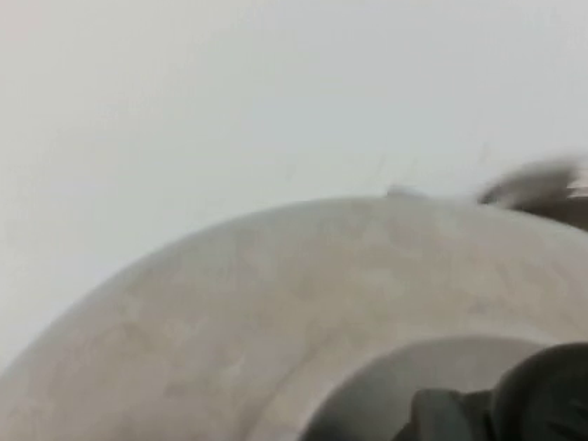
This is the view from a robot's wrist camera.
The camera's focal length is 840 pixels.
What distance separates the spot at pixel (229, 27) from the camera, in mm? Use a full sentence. The depth of the spot at pixel (229, 27) is 423 mm.
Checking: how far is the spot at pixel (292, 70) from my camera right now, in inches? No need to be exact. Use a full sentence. The camera sees the spot at pixel (292, 70) at a depth of 17 in.
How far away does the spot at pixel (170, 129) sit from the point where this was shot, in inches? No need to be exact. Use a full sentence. Measured from the camera, the spot at pixel (170, 129) is 17 in away.
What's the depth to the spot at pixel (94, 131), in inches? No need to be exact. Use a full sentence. The spot at pixel (94, 131) lies at roughly 17 in from the camera.
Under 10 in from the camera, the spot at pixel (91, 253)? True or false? False
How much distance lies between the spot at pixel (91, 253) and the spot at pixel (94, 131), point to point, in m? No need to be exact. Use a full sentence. The spot at pixel (94, 131) lies at a distance from the spot at pixel (91, 253) of about 0.07 m.
